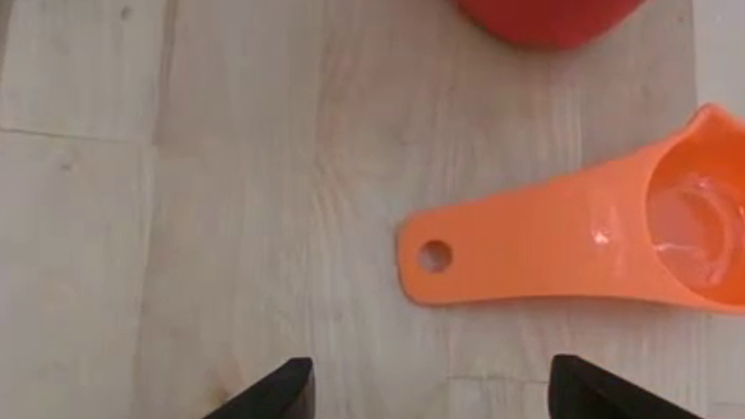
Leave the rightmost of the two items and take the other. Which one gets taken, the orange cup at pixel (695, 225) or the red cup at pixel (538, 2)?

the red cup

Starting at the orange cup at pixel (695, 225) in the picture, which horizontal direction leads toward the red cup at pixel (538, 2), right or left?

left

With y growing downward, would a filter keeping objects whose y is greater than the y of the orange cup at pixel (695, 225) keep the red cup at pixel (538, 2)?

no

